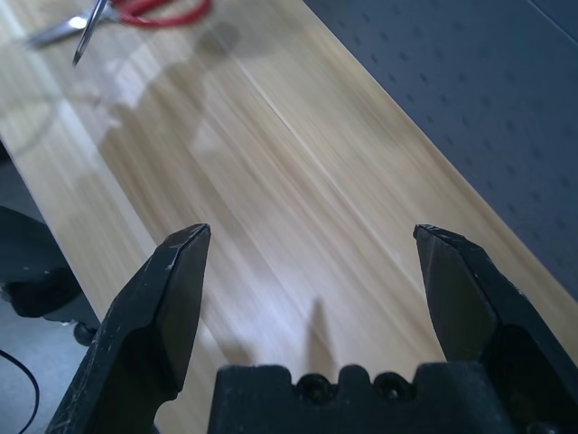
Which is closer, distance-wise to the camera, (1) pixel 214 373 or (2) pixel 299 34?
(1) pixel 214 373

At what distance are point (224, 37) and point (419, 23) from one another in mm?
169

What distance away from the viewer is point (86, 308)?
0.564 m

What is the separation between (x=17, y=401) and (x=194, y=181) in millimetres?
734

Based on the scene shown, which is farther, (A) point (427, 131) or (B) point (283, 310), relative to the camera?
(A) point (427, 131)

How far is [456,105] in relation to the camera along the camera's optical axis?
0.882 feet

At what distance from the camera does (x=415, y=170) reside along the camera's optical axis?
294 millimetres

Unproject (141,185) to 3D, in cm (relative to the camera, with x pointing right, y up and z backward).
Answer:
(-10.6, 2.2, -26.3)

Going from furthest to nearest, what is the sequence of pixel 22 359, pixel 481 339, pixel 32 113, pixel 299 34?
pixel 22 359
pixel 299 34
pixel 32 113
pixel 481 339

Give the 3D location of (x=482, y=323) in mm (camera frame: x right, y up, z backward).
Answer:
(46, -25, -83)

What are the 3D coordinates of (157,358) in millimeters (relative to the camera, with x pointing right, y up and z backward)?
(-30, -33, -83)

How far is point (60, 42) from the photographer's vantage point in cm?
30.2

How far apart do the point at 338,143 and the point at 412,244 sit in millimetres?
100

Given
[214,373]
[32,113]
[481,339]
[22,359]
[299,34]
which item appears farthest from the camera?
[22,359]

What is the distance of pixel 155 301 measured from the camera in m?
0.083

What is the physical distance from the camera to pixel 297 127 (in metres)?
0.298

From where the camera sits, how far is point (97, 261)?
238 millimetres

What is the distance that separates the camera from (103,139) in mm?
273

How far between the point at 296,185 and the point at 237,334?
0.117 metres

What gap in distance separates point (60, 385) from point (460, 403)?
34.10 inches

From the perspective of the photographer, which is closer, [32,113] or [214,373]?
[214,373]

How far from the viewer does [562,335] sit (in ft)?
0.837

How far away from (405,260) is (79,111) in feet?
0.904
